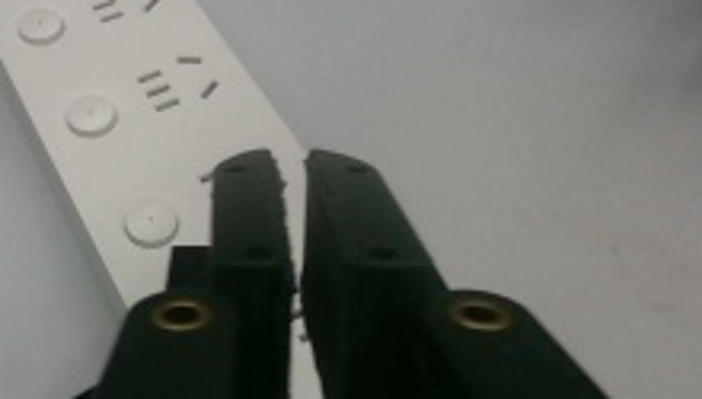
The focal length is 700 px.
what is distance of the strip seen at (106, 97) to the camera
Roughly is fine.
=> 207 millimetres
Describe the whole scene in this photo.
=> A dark gripper with two fingers points into the scene from the bottom of the view. Beyond it, a long white object with dark slots and a row of round buttons lies at an angle. The surface around it is plain and pale grey.
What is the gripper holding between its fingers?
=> Nothing that can be seen
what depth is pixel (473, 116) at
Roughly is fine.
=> 266 millimetres
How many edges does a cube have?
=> 12 edges
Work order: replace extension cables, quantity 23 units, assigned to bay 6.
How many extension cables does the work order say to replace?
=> 23 units
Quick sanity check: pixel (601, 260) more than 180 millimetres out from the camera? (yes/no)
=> yes
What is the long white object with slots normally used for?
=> Plugging in electrical devices
